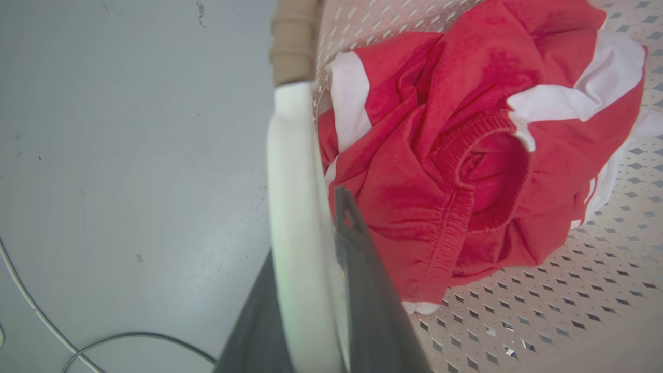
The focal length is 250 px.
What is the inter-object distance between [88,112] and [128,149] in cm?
9.1

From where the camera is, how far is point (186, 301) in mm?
392

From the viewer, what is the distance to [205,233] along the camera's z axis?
0.39 metres

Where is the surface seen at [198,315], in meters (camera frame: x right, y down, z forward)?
(-0.206, 0.216, 0.390)

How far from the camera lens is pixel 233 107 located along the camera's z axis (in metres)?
0.38

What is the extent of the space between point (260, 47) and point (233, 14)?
77 millimetres

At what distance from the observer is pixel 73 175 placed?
38.0 cm

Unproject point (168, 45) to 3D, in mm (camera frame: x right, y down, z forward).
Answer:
(-253, -207, 387)

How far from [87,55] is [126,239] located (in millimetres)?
298

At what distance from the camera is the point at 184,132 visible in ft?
1.27

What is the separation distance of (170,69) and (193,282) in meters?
0.33

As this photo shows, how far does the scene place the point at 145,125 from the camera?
0.38 m

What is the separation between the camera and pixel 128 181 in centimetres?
38.2

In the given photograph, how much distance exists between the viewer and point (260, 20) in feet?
1.23

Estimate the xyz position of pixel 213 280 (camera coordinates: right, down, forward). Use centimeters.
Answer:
(-18.3, 16.1, 39.2)

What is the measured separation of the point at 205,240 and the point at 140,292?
131mm

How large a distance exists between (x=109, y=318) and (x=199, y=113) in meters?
0.34

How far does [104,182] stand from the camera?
1.247ft
